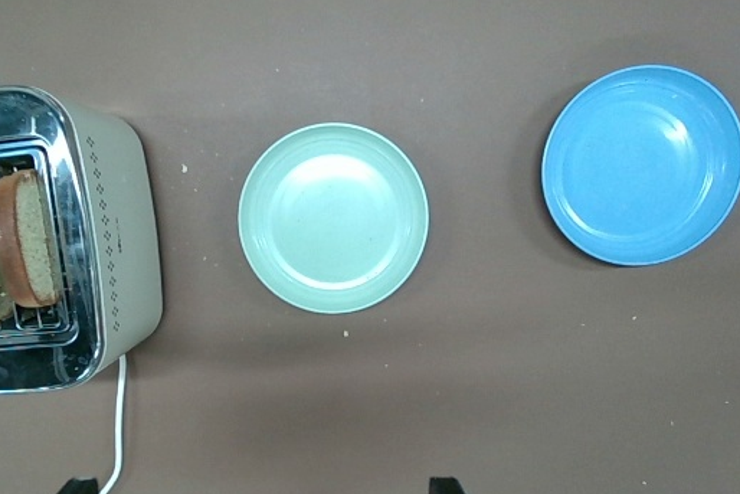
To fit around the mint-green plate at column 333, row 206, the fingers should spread 19.8 cm.
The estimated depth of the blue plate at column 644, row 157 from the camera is 56.9 cm.
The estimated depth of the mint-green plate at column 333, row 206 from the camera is 60.0 cm.
